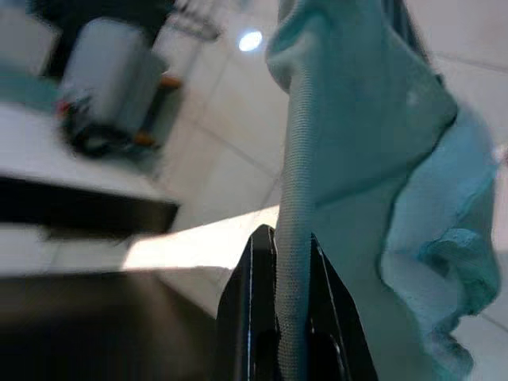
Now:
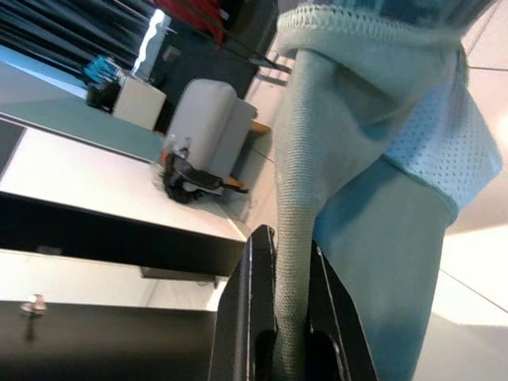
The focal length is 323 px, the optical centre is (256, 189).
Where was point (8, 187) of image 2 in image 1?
out of view
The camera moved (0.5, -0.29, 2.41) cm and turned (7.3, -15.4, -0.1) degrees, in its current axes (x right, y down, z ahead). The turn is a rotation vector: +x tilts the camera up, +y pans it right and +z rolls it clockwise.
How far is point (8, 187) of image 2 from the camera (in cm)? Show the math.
Match in image 1: out of view, so can't triangulate
Depth by eye ≈ 95.1 cm
